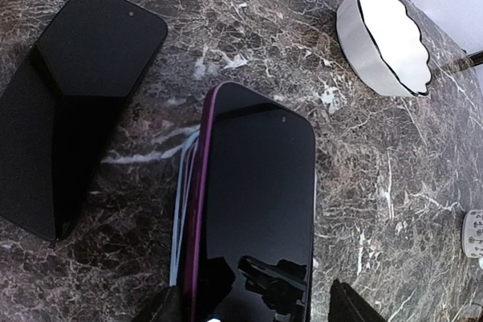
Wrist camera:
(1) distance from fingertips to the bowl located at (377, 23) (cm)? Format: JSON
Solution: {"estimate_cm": 31.4}
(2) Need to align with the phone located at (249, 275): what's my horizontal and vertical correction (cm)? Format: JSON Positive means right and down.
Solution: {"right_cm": -0.3, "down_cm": -0.1}
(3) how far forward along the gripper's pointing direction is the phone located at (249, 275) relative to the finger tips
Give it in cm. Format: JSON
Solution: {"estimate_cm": 1.2}
